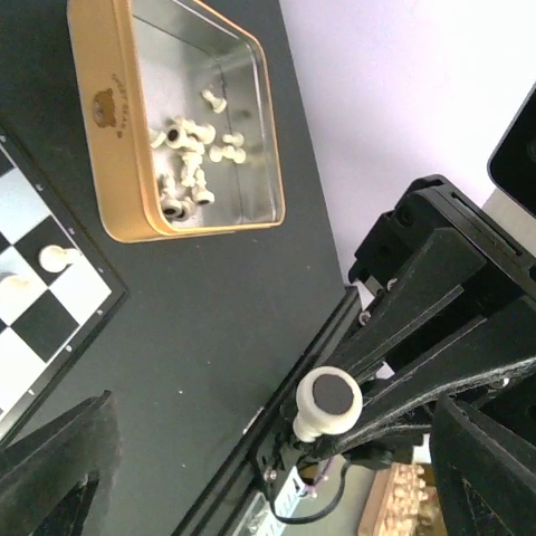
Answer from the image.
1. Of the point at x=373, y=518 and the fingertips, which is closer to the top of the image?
The fingertips are nearer the top of the image than the point at x=373, y=518.
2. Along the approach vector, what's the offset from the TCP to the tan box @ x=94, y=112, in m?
0.246 metres or so.
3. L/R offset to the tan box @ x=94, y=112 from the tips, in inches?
Around 5.1 inches left.
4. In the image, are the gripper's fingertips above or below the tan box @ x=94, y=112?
In the image, the gripper's fingertips are below the tan box @ x=94, y=112.
